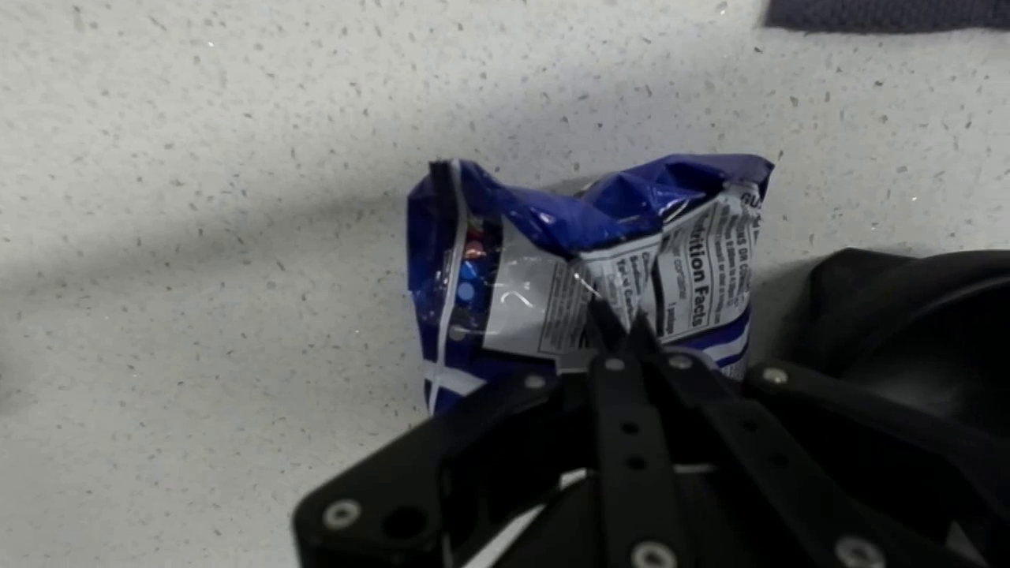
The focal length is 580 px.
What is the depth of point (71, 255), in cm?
21.7
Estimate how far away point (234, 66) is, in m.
0.187
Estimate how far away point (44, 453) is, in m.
0.258
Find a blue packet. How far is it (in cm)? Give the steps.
Position in the image: (643, 243)
Edges: (409, 287), (749, 279)
Size in the image = √((749 - 409)² + (287 - 279)²) = 340 px
Physical size ≈ 10.1 cm
Depth = focal length × physical size / size in the image = 580 × 10.1 / 340 = 17.2 cm
